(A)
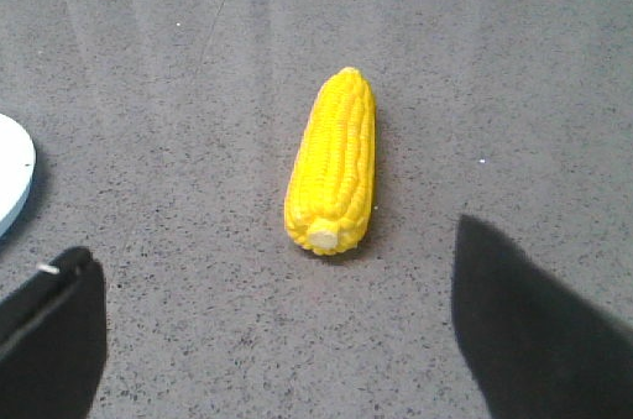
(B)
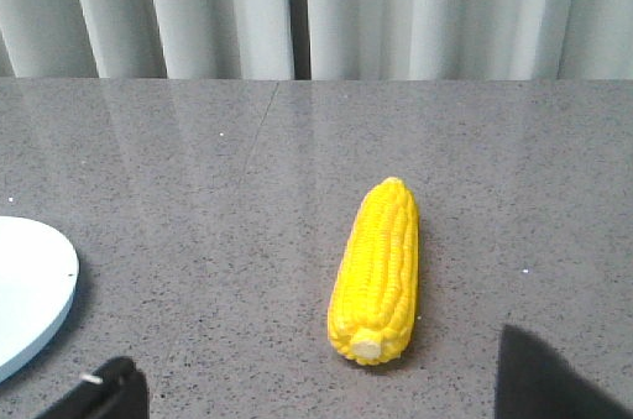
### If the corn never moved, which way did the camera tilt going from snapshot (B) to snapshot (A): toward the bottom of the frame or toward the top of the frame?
Toward the bottom of the frame.

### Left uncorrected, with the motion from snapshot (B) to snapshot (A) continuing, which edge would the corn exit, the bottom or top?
Top.

